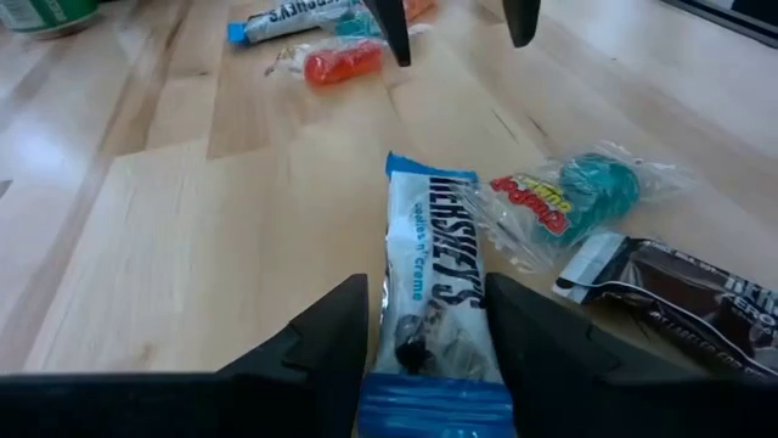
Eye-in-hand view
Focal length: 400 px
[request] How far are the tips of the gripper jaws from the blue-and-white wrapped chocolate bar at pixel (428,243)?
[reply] I'd put it at 14 mm.
